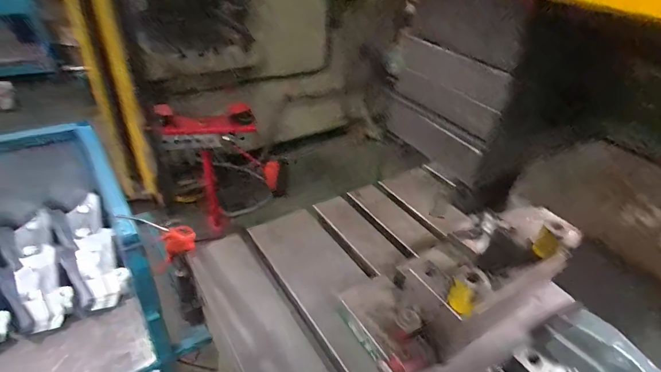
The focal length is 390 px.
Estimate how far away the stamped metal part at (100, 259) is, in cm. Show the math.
Endpoints: (75, 206), (112, 307)
Real size ~ 31.3 cm
Apparent size = sqrt((112 - 75)**2 + (307 - 206)**2) = 108 px
Distance from the camera = focal length * real size / apparent size = 390 * 31.3 / 108 = 113.0 cm
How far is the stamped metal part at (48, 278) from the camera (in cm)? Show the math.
Endpoints: (25, 224), (56, 328)
Real size ~ 30.2 cm
Apparent size = sqrt((56 - 25)**2 + (328 - 224)**2) = 109 px
Distance from the camera = focal length * real size / apparent size = 390 * 30.2 / 109 = 108.1 cm
